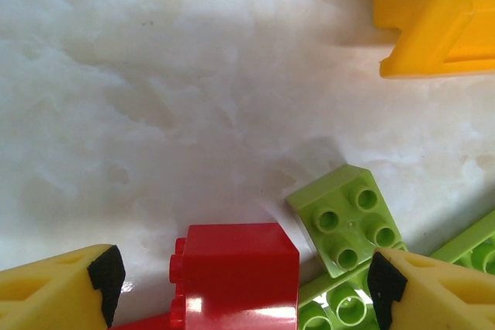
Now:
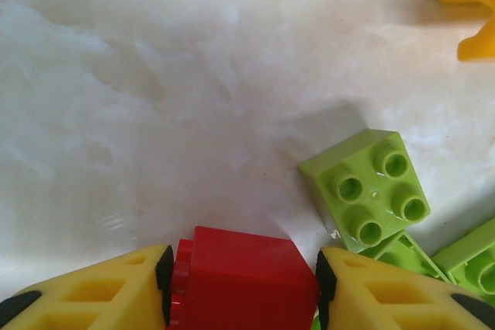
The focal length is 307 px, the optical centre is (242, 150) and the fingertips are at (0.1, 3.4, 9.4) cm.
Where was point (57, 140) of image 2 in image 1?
[81, 163]
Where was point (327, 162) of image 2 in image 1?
[308, 197]
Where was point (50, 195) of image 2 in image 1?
[74, 211]
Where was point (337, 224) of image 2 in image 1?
[319, 251]
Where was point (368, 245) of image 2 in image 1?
[346, 269]
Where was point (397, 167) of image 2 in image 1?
[369, 200]
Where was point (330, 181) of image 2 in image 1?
[311, 214]
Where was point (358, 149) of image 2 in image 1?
[334, 186]
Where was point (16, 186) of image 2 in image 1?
[45, 203]
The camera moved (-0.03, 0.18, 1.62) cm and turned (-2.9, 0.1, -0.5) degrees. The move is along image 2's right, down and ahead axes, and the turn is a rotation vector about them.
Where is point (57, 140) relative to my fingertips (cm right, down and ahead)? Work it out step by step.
Same point in image 1: (81, 163)
Lens distortion: small
Corrected for the turn = (81, 163) rotated by (2.9, -0.1, 0.5) degrees = (80, 146)
Shift in x = 80 - 57 = 23 px
Pixels from centre = 80 - 242 = -162 px
Depth = (focal length * move right - pixels from centre * move ahead) / shift = (307 * (-0.03) - (-162) * 1.62) / 23 = (-9.21 - (-262.44)) / 23 = 253.23 / 23 = 11.0 cm
Right of the camera = (x - centre x) * depth / focal length = (57 - 242) * 11.0 / 307 = -6.6 cm
Down from the camera = (y - centre y) * depth / focal length = (140 - 150) * 11.0 / 307 = -0.4 cm
From the fingertips = (right, down, depth) - fingertips = (-6.6, -0.4, 11.0) - (0.1, 3.4, 9.4) = (-6.7, -3.8, 1.6) cm
If I closed now, would that point be between the fingertips? no
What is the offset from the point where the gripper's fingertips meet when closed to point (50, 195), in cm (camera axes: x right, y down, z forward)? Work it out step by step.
Same point in image 1: (74, 211)
Lens distortion: small
Corrected for the turn = (74, 211) rotated by (2.9, -0.1, 0.5) degrees = (74, 194)
Shift in x = 74 - 50 = 24 px
Pixels from centre = 74 - 242 = -168 px
Depth = (focal length * move right - pixels from centre * move ahead) / shift = (307 * (-0.03) - (-168) * 1.62) / 24 = (-9.21 - (-272.16)) / 24 = 262.95 / 24 = 11.0 cm
Right of the camera = (x - centre x) * depth / focal length = (50 - 242) * 11.0 / 307 = -6.9 cm
Down from the camera = (y - centre y) * depth / focal length = (195 - 150) * 11.0 / 307 = 1.6 cm
From the fingertips = (right, down, depth) - fingertips = (-6.9, 1.6, 11.0) - (0.1, 3.4, 9.4) = (-7.0, -1.8, 1.6) cm
If I closed now, would that point be between the fingertips? no
